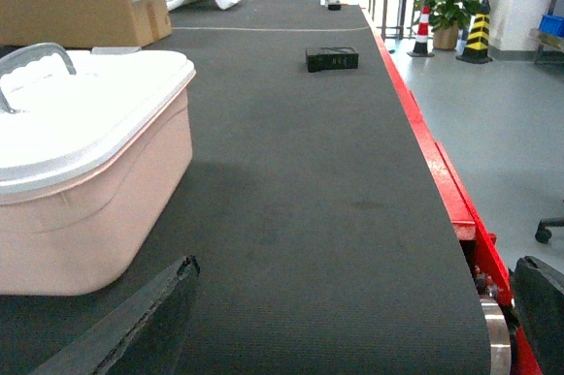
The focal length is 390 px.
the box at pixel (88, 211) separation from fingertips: 0.29 m.
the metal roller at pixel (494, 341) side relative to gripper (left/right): Right.
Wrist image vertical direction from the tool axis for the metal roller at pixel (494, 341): Down.
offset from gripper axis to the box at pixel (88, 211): Left by 0.20 m and down by 0.11 m.
